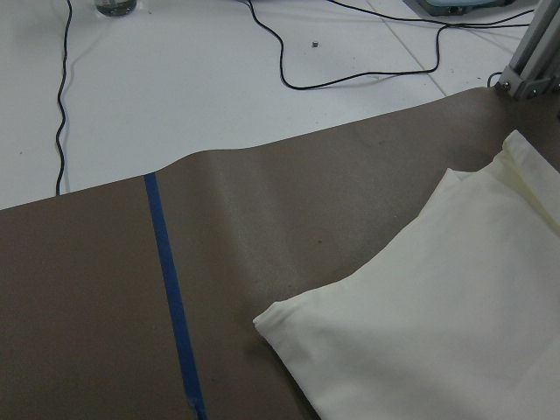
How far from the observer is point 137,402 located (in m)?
0.264

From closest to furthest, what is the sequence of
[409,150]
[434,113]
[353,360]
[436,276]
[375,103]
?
[353,360]
[436,276]
[409,150]
[434,113]
[375,103]

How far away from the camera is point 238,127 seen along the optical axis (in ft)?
1.799

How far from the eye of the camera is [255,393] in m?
0.267

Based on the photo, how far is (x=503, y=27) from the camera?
67.1 cm

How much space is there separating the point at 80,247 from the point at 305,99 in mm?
371

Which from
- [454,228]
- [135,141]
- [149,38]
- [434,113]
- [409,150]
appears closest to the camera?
[454,228]

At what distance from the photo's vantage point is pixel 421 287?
0.307m

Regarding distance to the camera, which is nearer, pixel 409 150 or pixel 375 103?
pixel 409 150

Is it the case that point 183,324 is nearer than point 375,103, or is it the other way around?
point 183,324

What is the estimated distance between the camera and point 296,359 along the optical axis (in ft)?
0.910

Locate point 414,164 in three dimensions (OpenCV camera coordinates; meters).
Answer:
(0.123, -0.044, 0.375)

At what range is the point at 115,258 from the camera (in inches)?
12.64

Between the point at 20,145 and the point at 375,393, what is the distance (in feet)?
1.729

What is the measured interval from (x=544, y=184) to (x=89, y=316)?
0.388 meters

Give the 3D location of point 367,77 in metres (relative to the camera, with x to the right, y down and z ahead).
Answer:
(0.129, -0.200, 0.605)

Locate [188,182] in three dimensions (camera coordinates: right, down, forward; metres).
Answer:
(-0.082, -0.027, 0.362)

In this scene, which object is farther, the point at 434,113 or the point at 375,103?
the point at 375,103

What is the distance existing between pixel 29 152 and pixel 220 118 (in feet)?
0.822

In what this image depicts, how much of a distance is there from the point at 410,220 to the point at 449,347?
105 mm

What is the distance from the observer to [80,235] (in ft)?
1.091

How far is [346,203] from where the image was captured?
350mm

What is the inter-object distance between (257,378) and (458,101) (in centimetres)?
33.4
